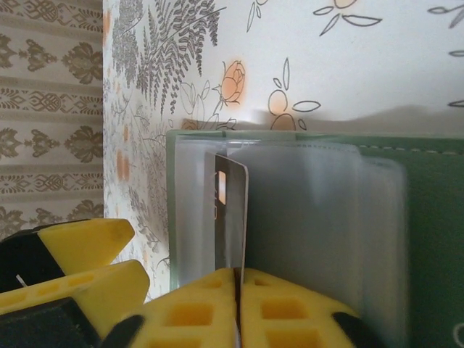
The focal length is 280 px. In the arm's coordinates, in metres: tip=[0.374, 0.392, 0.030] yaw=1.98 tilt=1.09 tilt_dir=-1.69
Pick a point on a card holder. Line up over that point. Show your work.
Card holder: pixel (435, 239)
Spot straight below the gripper: (273, 273)
Error right in the image ≈ 0.054 m
Error up in the image ≈ 0.020 m
Image right, in the arm's axes = (cos(yaw), sin(yaw)) = (cos(1.98), sin(1.98)) = (-0.398, 0.917)
Image up, in the arm's axes = (-sin(yaw), cos(yaw)) = (-0.917, -0.398)
Move = error right × image right + error up × image up = 0.054 × (-0.398, 0.917) + 0.020 × (-0.917, -0.398) = (-0.040, 0.042) m
Goal = tip + move = (0.374, 0.392) + (-0.040, 0.042) = (0.334, 0.434) m
Distance to move = √((-0.040)² + 0.042²) = 0.058 m
Lined up already (within 0.02 m)? 0.058 ≥ 0.02, so no
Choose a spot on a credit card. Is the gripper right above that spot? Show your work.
Credit card: pixel (232, 217)
Spot straight below the gripper: (273, 273)
Error right in the image ≈ -0.011 m
Error up in the image ≈ 0.019 m
Image right, in the arm's axes = (cos(yaw), sin(yaw)) = (cos(1.98), sin(1.98)) = (-0.398, 0.917)
Image up, in the arm's axes = (-sin(yaw), cos(yaw)) = (-0.917, -0.398)
Move = error right × image right + error up × image up = -0.011 × (-0.398, 0.917) + 0.019 × (-0.917, -0.398) = (-0.013, -0.018) m
Goal = tip + move = (0.374, 0.392) + (-0.013, -0.018) = (0.361, 0.374) m
Distance to move = √((-0.013)² + (-0.018)²) = 0.022 m
Lined up (within 0.02 m)? 0.022 ≥ 0.02, so no
